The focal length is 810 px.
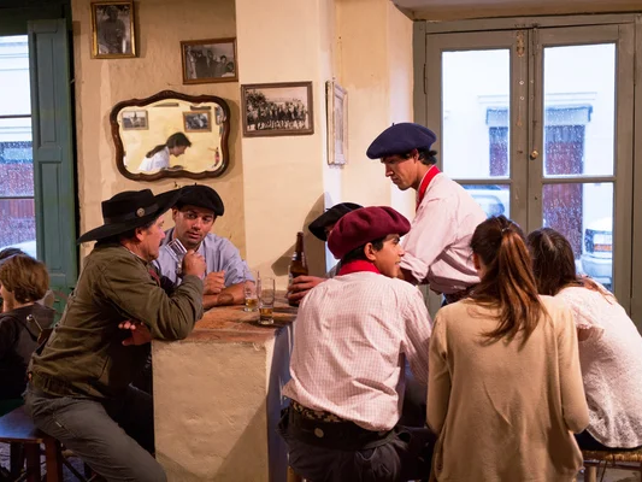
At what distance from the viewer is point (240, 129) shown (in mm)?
4582

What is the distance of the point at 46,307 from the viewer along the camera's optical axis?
3661 mm

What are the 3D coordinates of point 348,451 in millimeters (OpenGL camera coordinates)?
(82, -622, -2384)

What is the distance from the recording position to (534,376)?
7.36 feet

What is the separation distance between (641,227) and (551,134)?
2.39ft

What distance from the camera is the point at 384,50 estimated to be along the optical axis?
14.2ft

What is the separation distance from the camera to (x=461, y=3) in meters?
4.47

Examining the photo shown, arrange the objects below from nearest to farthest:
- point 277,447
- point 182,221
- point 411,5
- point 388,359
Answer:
point 388,359, point 277,447, point 182,221, point 411,5

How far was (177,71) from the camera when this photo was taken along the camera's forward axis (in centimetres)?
464

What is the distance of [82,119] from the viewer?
474 cm

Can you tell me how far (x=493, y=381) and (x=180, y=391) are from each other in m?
1.14

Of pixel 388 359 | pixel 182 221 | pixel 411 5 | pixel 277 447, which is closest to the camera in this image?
pixel 388 359

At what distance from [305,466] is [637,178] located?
116 inches

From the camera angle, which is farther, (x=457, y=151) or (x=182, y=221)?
(x=457, y=151)

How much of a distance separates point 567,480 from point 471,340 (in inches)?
20.3

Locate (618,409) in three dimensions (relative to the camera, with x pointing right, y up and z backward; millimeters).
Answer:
(991, -560, -2676)

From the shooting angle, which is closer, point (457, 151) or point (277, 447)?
point (277, 447)

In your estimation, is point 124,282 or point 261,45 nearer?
point 124,282

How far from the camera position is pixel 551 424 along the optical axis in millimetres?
2290

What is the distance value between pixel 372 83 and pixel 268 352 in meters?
2.05

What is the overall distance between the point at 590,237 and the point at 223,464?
109 inches

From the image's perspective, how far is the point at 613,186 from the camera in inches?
180

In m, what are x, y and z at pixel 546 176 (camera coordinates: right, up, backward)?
(1.30, 0.37, -4.63)
